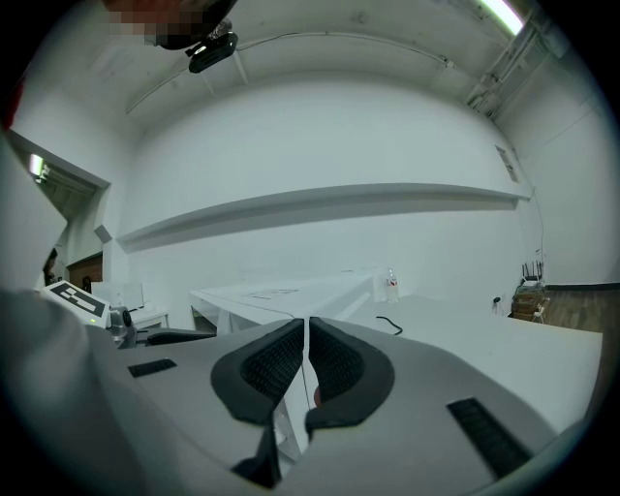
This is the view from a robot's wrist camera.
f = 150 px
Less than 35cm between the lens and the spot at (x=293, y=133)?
Nope.
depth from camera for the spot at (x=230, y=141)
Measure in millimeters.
I'd estimate 872mm.
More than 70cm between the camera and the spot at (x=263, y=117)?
Yep.
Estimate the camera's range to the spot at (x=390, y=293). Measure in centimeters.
77.8cm or so.
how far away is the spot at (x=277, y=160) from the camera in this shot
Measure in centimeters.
Maybe 82.8cm.
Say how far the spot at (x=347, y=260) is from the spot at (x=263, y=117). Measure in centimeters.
About 122.8cm.
